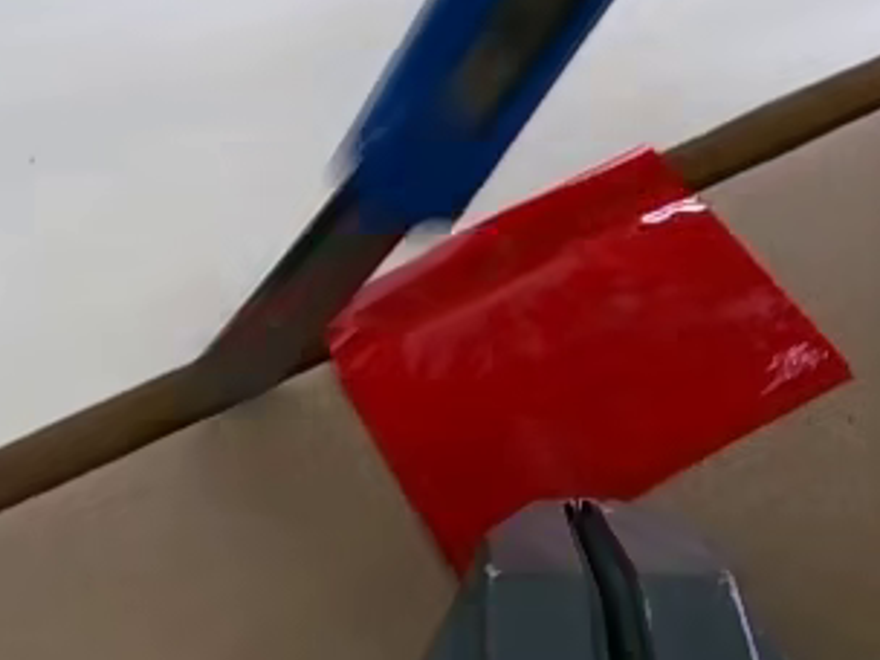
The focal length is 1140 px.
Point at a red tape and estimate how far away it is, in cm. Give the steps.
Position in the image: (591, 337)
Edges: (384, 455), (749, 253)
Size in pixels = √((749 − 384)² + (455 − 253)²) = 417 px
Actual size ≈ 4.5 cm
Distance from the camera = focal length × actual size / size in pixels = 1140 × 4.5 / 417 = 12.3 cm
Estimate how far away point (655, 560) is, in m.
0.077
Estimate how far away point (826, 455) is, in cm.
11.2
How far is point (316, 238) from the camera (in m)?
0.112
